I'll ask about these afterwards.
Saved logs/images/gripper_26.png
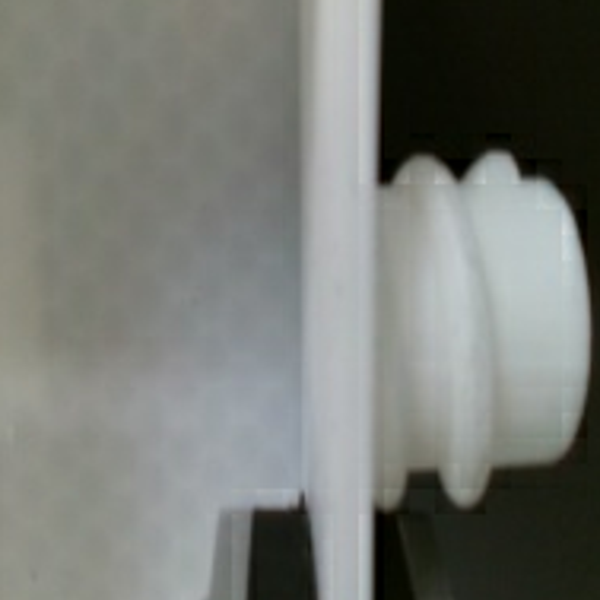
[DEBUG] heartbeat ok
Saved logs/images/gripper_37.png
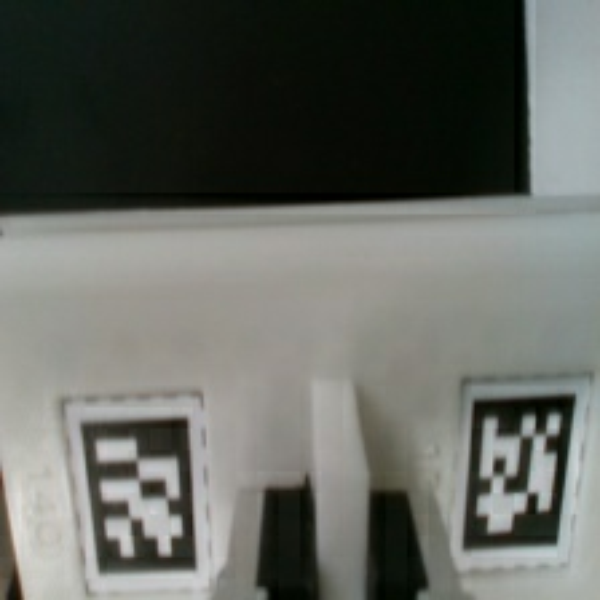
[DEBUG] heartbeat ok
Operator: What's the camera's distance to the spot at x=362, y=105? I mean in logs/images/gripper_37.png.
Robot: ~12.6 centimeters
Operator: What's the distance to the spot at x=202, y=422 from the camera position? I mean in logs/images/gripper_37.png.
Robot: ~6.9 centimeters
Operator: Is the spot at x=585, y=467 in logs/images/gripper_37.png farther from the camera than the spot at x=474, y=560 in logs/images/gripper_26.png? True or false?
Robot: False
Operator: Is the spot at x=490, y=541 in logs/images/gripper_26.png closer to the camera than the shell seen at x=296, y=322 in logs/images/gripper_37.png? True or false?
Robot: False
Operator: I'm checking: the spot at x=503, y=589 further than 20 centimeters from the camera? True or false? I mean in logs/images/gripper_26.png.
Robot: False
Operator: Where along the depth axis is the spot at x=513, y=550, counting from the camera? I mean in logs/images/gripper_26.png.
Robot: ~12.3 centimeters
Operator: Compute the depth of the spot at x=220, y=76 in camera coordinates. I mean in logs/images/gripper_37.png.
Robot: ~12.3 centimeters
